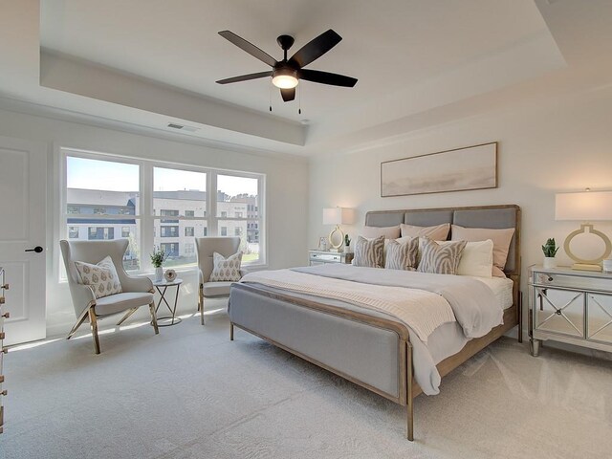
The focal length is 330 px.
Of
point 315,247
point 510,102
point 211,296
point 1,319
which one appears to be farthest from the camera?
point 315,247

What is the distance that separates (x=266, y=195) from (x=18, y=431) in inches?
166

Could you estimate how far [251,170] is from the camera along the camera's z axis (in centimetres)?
544

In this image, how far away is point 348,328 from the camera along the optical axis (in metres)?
2.25

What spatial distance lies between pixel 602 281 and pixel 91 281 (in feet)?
15.7

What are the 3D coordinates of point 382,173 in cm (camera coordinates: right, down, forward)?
(114, -84, 493)

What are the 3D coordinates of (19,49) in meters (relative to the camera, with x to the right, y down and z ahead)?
(-2.11, -1.33, 2.43)

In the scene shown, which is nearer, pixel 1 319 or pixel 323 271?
pixel 1 319

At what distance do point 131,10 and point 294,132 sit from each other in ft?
9.38

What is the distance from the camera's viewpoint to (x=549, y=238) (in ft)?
11.1

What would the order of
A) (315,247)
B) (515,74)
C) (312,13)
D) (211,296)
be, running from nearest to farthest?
(312,13)
(515,74)
(211,296)
(315,247)

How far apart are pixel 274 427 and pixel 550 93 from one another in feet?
12.5

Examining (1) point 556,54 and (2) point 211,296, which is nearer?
(1) point 556,54

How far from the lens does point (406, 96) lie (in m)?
3.77

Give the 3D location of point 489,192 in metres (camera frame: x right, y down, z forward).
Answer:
(2.15, -0.43, 3.85)

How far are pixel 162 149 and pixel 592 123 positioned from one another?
16.1 ft

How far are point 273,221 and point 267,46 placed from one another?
10.4ft

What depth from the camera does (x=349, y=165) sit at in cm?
546

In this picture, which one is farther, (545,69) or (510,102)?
(510,102)

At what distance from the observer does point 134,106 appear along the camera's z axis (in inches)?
138

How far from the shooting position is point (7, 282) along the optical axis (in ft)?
10.7

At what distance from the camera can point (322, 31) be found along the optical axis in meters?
2.69

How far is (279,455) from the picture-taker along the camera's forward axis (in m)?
1.78
